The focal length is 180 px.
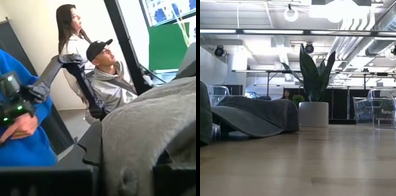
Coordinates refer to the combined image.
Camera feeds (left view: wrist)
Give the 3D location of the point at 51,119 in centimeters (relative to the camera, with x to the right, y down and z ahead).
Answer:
(-61.8, 27.7, 228.9)

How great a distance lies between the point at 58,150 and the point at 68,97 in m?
1.576

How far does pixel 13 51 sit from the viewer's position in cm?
194.7

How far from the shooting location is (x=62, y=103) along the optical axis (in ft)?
12.870

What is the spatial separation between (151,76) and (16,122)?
1.634 feet

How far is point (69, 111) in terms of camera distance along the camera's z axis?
13.044 ft

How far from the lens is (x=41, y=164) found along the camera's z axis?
722mm

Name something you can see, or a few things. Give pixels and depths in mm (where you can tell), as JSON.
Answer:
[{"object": "dark handheld controller", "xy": [11, 109]}, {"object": "grey cloth", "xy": [182, 125], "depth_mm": 77}]

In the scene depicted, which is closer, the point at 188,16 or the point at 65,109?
the point at 188,16

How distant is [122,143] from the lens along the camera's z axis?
0.073 metres

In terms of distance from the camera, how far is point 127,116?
0.084 meters

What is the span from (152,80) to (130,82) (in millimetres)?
863

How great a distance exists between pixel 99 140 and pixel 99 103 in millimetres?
771

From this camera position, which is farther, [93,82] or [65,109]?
[65,109]

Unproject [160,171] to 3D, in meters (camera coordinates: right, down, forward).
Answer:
(0.015, 0.017, 0.042)

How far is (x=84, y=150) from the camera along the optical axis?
6.7 cm

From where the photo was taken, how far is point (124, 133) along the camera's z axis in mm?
77

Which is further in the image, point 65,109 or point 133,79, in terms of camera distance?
point 65,109
